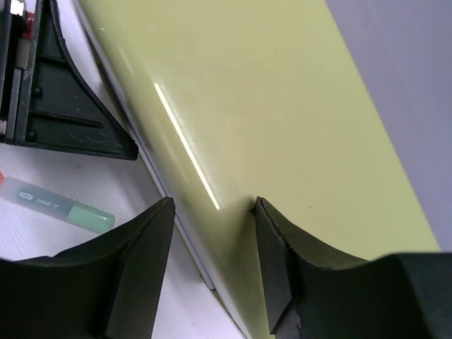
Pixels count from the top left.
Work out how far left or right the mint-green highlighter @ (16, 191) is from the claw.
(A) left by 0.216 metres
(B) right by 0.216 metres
(A) left by 0.216 metres

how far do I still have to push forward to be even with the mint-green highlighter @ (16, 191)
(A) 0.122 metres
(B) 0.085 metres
(B) 0.085 metres

